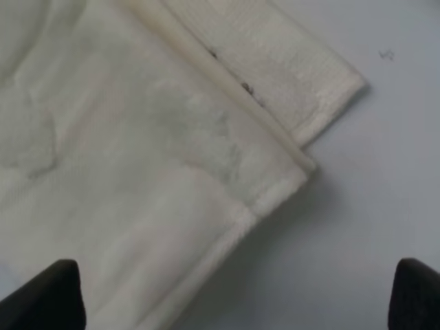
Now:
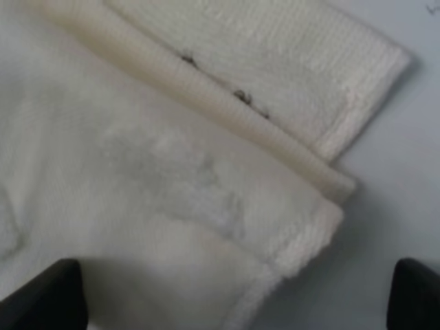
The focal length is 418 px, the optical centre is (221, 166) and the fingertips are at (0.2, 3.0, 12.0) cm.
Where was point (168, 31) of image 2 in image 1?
[202, 31]
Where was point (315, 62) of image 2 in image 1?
[301, 74]
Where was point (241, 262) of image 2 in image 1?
[227, 206]
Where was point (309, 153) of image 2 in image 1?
[287, 136]
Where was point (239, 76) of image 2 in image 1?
[247, 73]
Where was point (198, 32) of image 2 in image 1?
[224, 37]
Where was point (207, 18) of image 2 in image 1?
[233, 28]
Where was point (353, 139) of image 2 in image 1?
[318, 134]
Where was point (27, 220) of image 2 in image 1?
[64, 147]
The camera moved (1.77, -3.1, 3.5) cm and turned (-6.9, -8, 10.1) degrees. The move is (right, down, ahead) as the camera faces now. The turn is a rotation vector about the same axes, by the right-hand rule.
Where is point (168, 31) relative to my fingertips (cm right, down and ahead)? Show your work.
Match in image 1: (202, 31)
Lens distortion: small
Without the rotation = (202, 31) rotated by (6.9, 8, -10.1) degrees = (232, -26)
Parallax in x = 232 − 168 = 64 px
Pixels from centre = 232 − 221 = 11 px
Depth = (focal length × move right − pixels from centre × move ahead) ÷ parallax = (418 × 1.77 − 11 × 3.5) ÷ 64 = (739.86 − 38.5) ÷ 64 = 701.36 ÷ 64 = 11.0 cm
Right of the camera = (x − centre x) × depth ÷ focal length = (168 − 221) × 11.0 ÷ 418 = -1.4 cm
Down from the camera = (y − centre y) × depth ÷ focal length = (31 − 166) × 11.0 ÷ 418 = -3.6 cm
Offset = (right, down, depth) − fingertips = (-1.4, -3.6, 11.0) − (0.2, 3.0, 12.0) = (-1.6, -6.6, -1.0) cm
If I closed now, would that point be between the fingertips? no
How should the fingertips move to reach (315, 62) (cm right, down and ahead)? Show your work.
Match in image 1: (301, 74)
Lens distortion: small
Without the rotation = (301, 74) rotated by (6.9, 8, -10.1) degrees = (344, -4)
Parallax in y = -4 − 62 = -66 px
Pixels from centre = -4 − 166 = -170 px
Depth = (focal length × move down − pixels from centre × move ahead) ÷ parallax = (418 × (-3.1) − (-170) × 3.5) ÷ (-66) = (-1295.8 − (-595)) ÷ (-66) = -700.8 ÷ (-66) = 10.6 cm
Right of the camera = (x − centre x) × depth ÷ focal length = (315 − 221) × 10.6 ÷ 418 = 2.4 cm
Down from the camera = (y − centre y) × depth ÷ focal length = (62 − 166) × 10.6 ÷ 418 = -2.6 cm
Offset = (right, down, depth) − fingertips = (2.4, -2.6, 10.6) − (0.2, 3.0, 12.0) = (2.2, -5.6, -1.4) cm
If I closed now, would that point be between the fingertips? no
